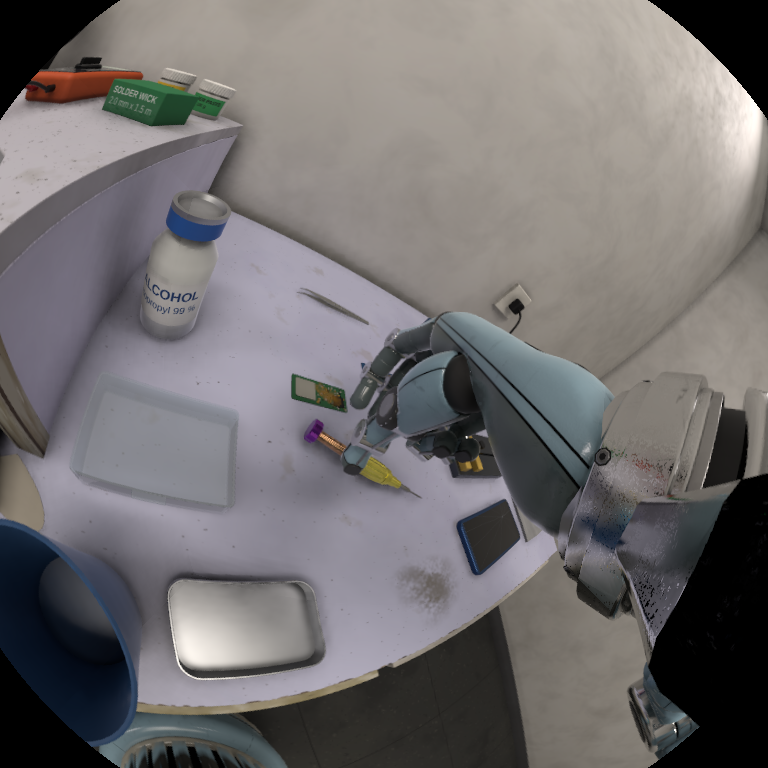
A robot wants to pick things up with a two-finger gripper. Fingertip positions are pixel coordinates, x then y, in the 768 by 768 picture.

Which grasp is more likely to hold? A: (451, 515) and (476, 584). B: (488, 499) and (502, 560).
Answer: B

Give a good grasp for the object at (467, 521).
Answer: [[479, 502], [502, 562]]

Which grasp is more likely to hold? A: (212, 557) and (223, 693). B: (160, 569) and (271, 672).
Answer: A

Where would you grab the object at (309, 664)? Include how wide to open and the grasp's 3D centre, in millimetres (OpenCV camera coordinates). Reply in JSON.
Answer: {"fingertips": [[237, 563], [259, 687]], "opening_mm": 83, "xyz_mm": [-79, 139, 103]}

